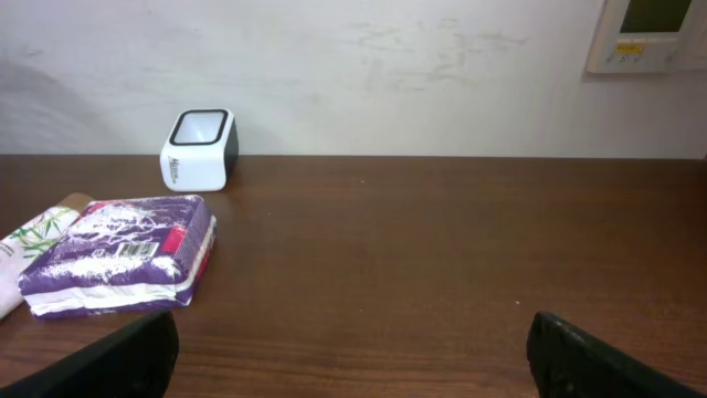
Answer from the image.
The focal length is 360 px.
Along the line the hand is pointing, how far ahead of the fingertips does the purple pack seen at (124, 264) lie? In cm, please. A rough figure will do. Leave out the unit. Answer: 18
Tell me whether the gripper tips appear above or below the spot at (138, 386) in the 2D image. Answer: above
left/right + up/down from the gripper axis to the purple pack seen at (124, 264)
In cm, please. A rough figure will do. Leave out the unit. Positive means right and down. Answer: [-19, 10]
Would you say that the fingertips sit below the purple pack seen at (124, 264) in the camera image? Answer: yes
